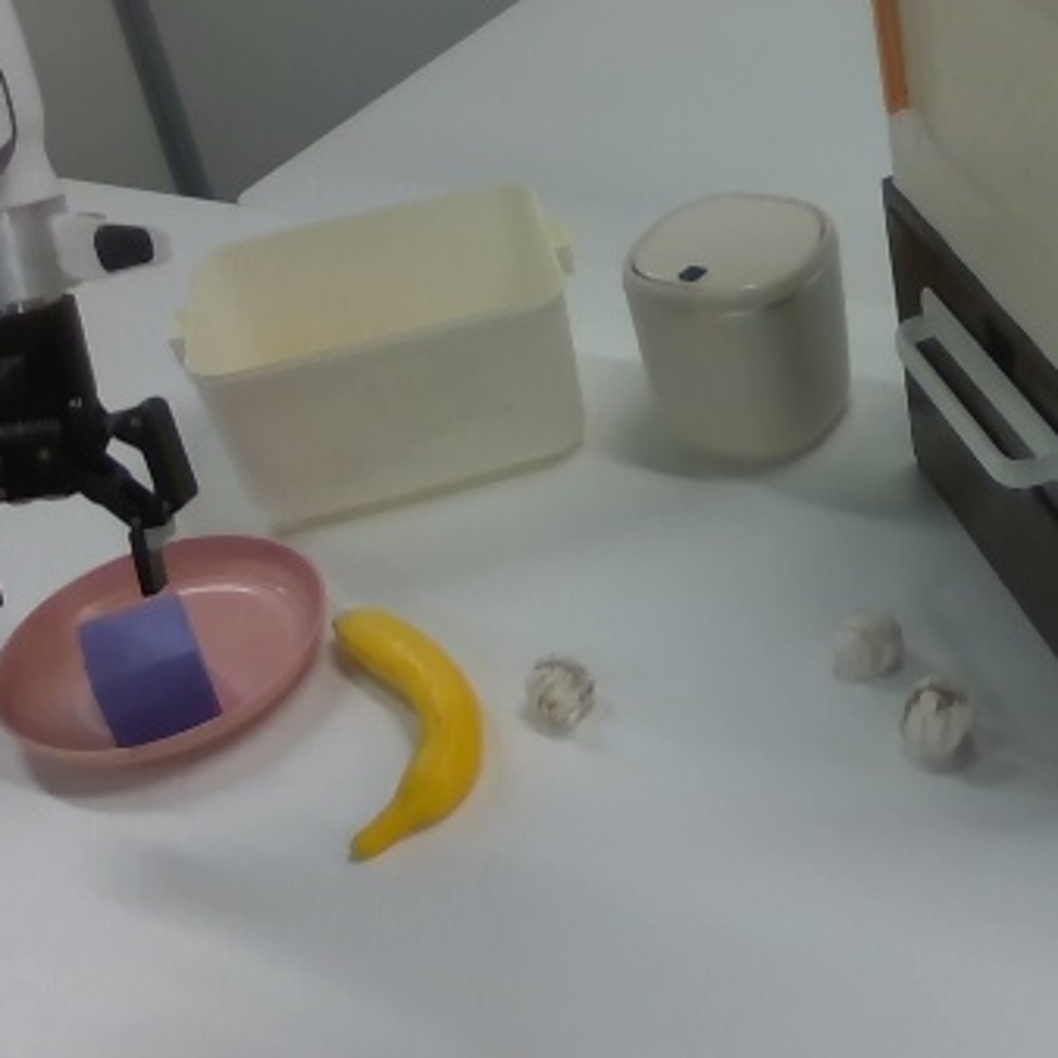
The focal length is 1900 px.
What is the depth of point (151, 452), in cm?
99.9
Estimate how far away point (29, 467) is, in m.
1.003
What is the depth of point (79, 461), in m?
1.000
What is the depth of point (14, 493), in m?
1.007
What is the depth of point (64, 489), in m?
1.006
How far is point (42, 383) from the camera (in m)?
0.975
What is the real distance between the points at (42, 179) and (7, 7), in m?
0.087
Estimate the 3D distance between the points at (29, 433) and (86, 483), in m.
0.040
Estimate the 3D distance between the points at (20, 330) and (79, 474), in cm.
8.3
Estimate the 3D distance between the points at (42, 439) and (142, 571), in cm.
8.7
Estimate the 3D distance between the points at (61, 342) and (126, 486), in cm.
8.9
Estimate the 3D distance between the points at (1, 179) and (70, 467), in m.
0.155
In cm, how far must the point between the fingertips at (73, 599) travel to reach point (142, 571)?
4.9
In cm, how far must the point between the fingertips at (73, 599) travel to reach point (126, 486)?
7.0
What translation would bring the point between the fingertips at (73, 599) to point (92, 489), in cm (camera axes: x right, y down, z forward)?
2.3, -6.1, -3.4
